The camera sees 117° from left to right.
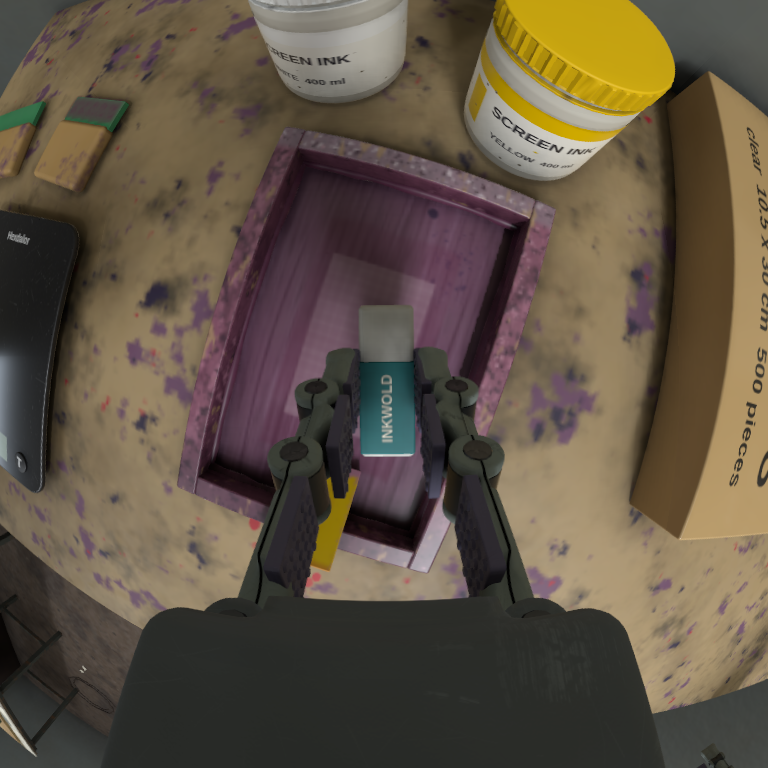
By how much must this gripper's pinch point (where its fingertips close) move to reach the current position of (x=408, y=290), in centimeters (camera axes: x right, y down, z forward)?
(1.3, -5.6, 6.4)

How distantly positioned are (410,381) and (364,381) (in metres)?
0.02

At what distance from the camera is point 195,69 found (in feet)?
0.61

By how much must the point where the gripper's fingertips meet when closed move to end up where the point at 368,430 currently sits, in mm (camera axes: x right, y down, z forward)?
(-7, 14, 12)

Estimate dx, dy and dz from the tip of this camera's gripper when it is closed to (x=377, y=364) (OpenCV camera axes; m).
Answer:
(-0.004, -0.012, 0.009)

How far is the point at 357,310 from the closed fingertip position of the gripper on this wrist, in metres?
0.08

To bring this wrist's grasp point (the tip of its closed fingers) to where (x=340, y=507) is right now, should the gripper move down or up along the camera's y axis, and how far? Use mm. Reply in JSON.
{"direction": "down", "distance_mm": 63}

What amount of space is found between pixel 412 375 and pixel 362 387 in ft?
0.07

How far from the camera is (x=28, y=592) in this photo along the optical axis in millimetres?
1281

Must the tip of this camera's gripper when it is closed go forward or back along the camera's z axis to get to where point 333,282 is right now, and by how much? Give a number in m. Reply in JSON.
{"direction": "forward", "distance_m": 0.064}

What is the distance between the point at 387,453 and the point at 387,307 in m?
0.06

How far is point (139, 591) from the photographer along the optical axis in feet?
0.76

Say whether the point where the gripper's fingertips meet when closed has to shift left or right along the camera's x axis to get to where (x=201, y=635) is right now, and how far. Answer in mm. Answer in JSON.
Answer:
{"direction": "left", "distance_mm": 27}

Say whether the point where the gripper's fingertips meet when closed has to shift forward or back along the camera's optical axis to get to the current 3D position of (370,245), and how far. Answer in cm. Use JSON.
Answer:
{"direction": "forward", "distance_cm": 6.1}

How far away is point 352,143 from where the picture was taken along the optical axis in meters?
0.17

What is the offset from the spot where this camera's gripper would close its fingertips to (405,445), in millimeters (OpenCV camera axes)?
(8, 21, 12)

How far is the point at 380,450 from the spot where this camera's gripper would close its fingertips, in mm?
26

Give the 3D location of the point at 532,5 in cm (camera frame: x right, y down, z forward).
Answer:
(5.9, -15.1, 8.6)

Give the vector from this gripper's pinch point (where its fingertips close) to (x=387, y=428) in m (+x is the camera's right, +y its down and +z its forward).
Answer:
(0.000, 0.014, 0.011)

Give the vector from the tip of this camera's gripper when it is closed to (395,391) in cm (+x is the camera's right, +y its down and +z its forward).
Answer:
(0.4, -0.1, 1.0)
